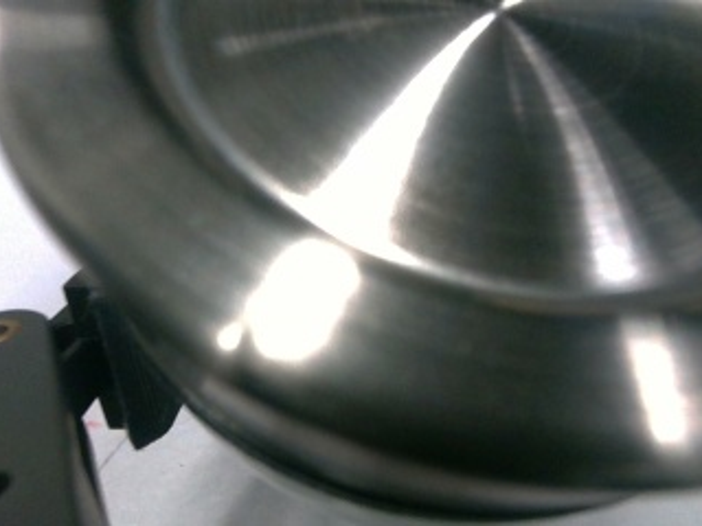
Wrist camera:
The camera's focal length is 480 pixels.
What's the camera depth reading for the spot at pixel [16, 292] in centimeters?
14 cm
Seen from the camera, which is farther off, the spot at pixel [117, 505] or the spot at pixel [25, 327]?
the spot at pixel [117, 505]
How far from the camera would you say the spot at pixel [60, 371] is in centimeters?
6 cm
Between the spot at pixel [117, 505] and the spot at pixel [31, 277], how far is it in centimeters?
7 cm
Is the spot at pixel [145, 465] further away from the camera than the spot at pixel [31, 277]? (yes/no)
no
